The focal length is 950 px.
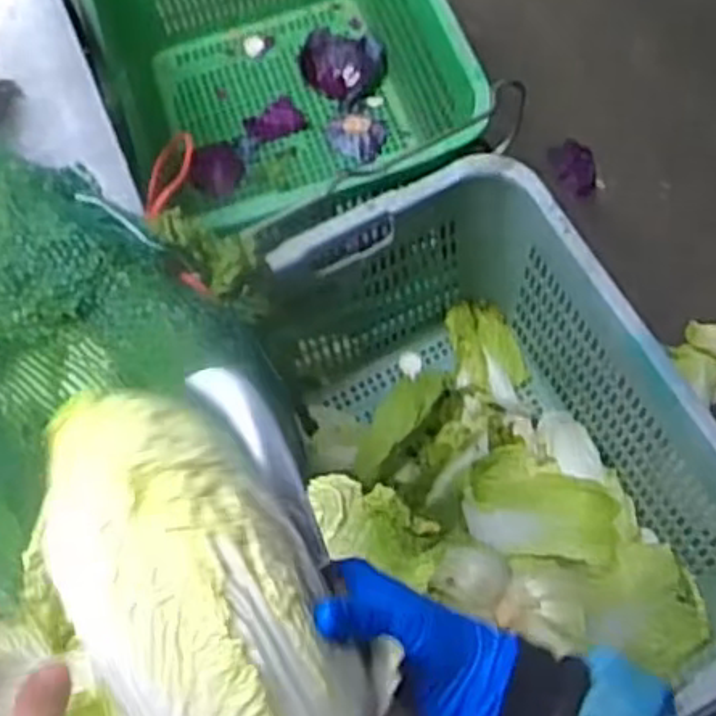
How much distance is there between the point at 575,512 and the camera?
111.2 cm

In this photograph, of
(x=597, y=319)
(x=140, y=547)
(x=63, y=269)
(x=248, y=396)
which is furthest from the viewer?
(x=597, y=319)

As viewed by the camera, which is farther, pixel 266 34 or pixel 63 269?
pixel 266 34

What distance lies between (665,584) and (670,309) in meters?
0.816

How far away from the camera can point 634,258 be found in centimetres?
179.3

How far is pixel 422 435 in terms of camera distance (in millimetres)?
1246

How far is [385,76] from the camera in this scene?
1.551 meters

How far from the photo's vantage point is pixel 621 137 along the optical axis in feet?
5.785

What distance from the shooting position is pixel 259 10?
1.648 meters

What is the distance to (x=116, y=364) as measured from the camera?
630mm

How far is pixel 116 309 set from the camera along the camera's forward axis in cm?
62.5

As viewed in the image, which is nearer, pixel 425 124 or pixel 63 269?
pixel 63 269

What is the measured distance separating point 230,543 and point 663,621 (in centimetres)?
79.7

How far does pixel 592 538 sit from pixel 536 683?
0.638m

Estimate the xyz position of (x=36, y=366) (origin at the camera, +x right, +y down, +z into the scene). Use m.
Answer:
(-0.210, 0.006, 0.632)

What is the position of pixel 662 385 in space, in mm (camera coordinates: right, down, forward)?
(309, 28, 947)

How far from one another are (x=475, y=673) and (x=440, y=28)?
0.963 m

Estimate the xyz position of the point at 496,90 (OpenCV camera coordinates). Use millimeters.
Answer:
(153, -295, 1050)

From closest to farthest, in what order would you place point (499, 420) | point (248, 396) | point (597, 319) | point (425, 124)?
point (248, 396) < point (597, 319) < point (499, 420) < point (425, 124)

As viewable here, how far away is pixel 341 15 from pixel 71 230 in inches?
44.18

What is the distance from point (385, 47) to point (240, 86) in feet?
0.819

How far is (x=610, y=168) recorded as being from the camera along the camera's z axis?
179.5 cm
